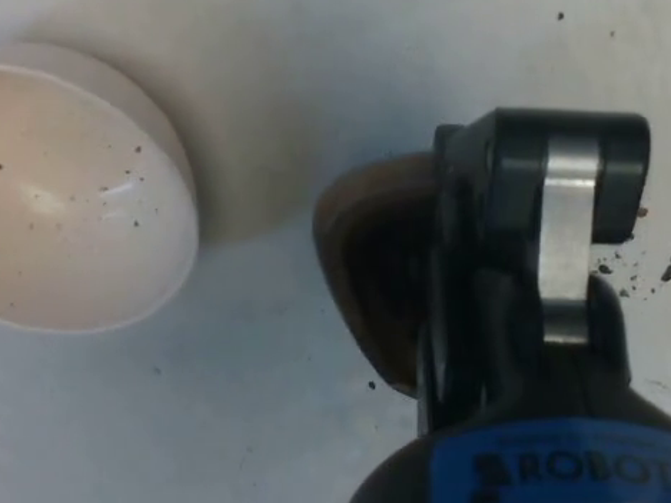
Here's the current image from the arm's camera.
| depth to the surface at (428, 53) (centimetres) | 32.8 |
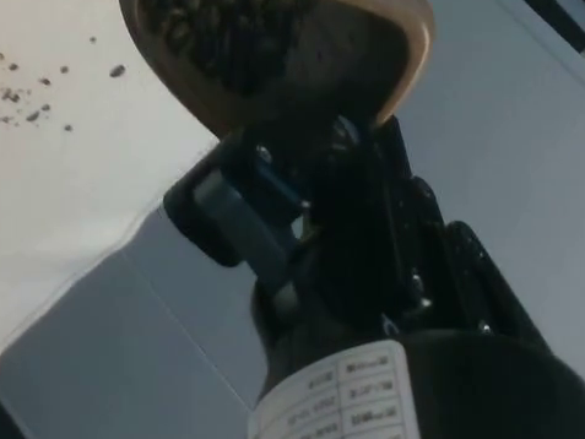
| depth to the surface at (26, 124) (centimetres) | 46.0 |
